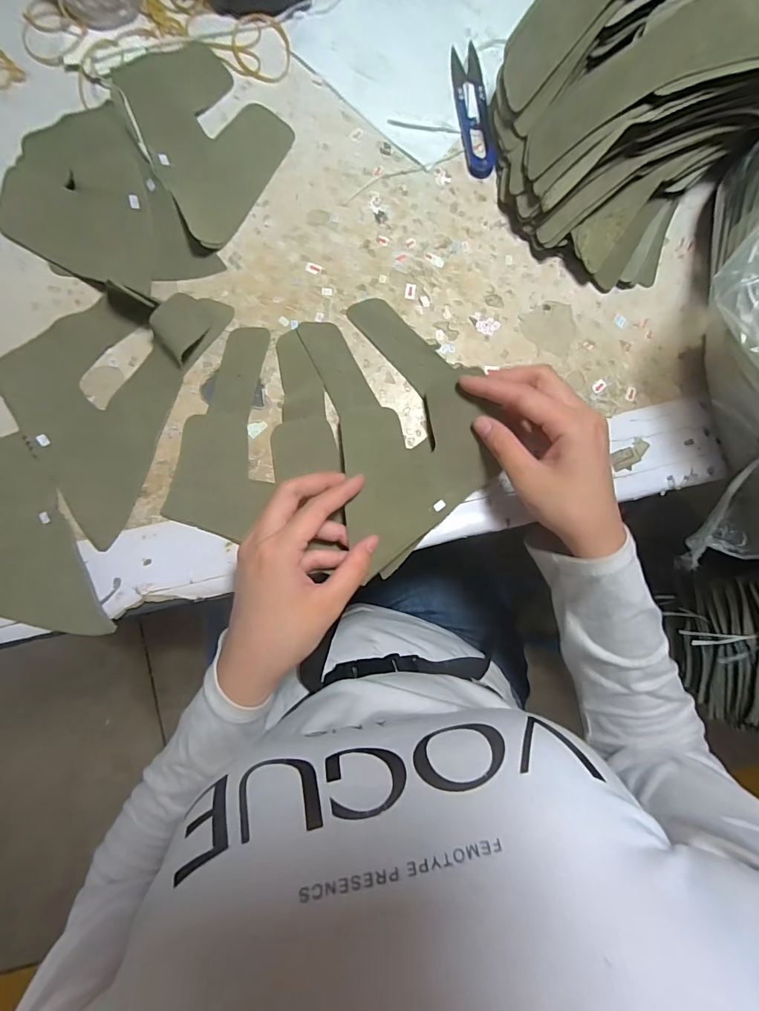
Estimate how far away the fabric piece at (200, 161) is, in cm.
31.7
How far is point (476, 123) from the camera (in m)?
0.33
